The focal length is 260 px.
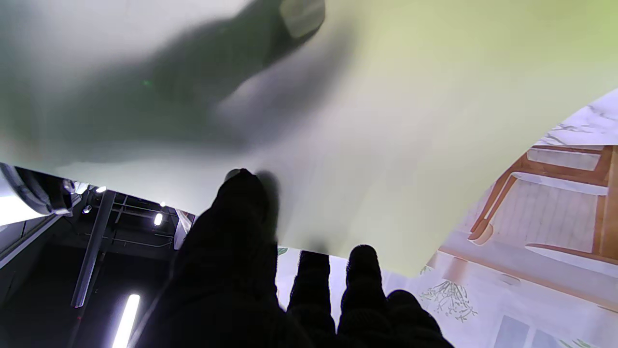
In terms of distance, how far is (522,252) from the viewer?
45.7cm

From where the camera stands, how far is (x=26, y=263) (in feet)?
12.237

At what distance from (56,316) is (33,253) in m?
1.157

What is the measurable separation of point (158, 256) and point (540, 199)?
531.7 cm

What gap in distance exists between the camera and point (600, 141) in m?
0.281

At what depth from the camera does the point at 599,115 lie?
238 mm

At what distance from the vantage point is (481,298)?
1.556ft

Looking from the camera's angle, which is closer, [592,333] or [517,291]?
[592,333]

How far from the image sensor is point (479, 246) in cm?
50.6

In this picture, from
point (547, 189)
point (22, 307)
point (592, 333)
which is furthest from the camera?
point (22, 307)

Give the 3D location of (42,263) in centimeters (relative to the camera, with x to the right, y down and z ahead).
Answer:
(-393.1, 117.4, 390.0)

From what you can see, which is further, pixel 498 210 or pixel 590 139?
pixel 498 210

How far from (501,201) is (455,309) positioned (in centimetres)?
22.2

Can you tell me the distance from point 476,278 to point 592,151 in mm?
276

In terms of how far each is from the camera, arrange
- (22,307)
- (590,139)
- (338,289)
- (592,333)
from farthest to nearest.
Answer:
1. (22,307)
2. (338,289)
3. (592,333)
4. (590,139)

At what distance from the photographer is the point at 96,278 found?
4.002 metres

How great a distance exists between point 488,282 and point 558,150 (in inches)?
10.12

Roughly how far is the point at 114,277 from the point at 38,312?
91.3 cm

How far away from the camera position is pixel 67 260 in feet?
13.447

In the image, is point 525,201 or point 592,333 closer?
point 592,333

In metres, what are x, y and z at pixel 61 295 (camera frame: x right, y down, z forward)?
(-3.413, 1.557, 3.660)

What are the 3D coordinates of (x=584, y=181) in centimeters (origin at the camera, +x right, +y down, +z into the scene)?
(45.4, -0.6, 41.7)

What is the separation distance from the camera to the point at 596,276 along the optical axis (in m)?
0.385
